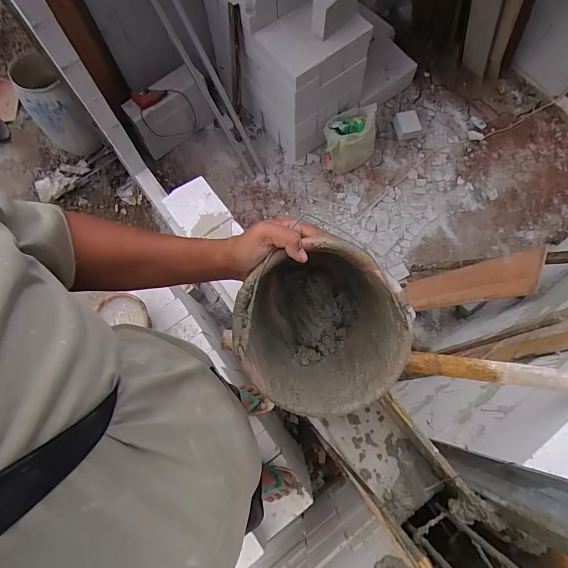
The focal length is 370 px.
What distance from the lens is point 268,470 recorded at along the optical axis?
1279 millimetres

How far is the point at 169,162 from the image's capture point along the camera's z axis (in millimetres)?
2627

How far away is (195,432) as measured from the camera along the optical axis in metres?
0.39

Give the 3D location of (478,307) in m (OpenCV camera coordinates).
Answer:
(1.221, 0.148, 2.341)

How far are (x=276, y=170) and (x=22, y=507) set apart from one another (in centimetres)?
270.7

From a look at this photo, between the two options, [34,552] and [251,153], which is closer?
[34,552]

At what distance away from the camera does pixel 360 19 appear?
205.9 cm

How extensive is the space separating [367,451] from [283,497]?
0.83 m

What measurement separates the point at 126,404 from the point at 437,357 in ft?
1.69

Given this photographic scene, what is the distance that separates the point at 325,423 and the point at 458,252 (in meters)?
2.23

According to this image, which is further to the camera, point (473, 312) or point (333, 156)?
point (333, 156)

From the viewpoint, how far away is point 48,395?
23.0 centimetres

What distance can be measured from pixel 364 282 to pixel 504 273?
1.40m

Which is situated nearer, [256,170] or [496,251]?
[496,251]

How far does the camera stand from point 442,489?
60.1 cm

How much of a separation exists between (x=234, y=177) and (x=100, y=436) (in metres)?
2.59

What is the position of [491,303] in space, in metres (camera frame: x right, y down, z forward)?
(1.249, 0.116, 2.246)

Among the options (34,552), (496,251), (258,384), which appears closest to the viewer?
(34,552)

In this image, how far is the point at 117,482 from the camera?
277 mm

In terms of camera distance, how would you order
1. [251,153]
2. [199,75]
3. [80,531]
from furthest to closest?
[251,153] → [199,75] → [80,531]

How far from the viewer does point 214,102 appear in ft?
7.87

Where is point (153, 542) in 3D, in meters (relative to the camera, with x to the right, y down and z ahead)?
(-0.102, 0.202, 0.291)

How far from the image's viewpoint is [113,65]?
2167 millimetres
